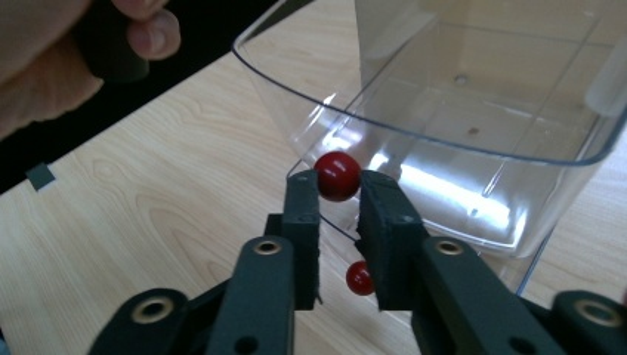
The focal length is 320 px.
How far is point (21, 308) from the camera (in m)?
0.241
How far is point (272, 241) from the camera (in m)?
0.071
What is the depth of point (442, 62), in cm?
30.7
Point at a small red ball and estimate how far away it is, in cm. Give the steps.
Pixel: (360, 284)
Endpoints: (353, 264), (364, 295)
Size in pixels = √((364 − 353)² + (295 − 264)²) = 33 px
Physical size ≈ 1.5 cm
Depth = focal length × physical size / size in pixels = 320 × 1.5 / 33 = 14.5 cm
